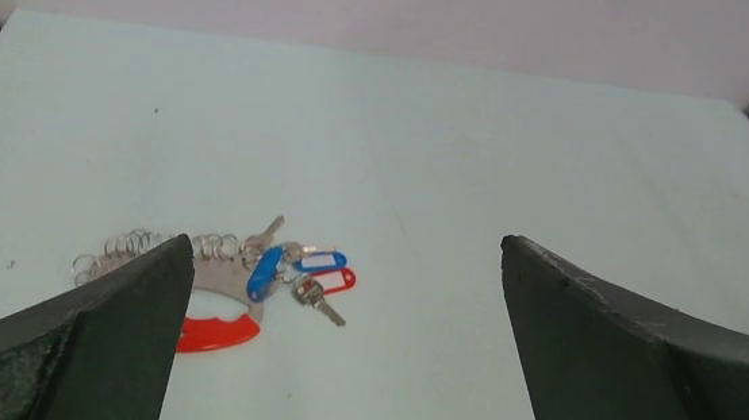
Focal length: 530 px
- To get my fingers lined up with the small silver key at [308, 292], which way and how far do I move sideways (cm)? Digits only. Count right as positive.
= -3.3
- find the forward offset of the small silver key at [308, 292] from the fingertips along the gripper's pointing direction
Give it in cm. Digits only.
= 13.2
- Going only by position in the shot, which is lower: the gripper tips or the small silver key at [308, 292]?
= the small silver key at [308, 292]
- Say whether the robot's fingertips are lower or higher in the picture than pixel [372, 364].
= higher
